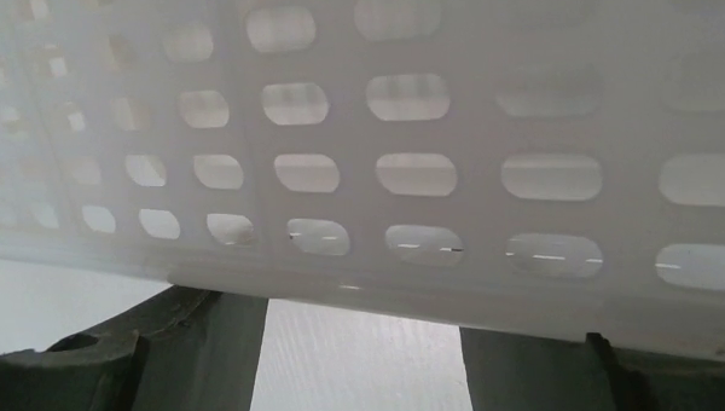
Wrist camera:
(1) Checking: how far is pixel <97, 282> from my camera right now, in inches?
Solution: about 11.3 inches
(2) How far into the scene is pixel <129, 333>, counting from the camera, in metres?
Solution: about 0.078 metres
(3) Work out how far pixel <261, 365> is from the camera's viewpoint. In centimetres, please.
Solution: about 25.5 centimetres
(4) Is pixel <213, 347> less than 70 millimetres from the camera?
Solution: no
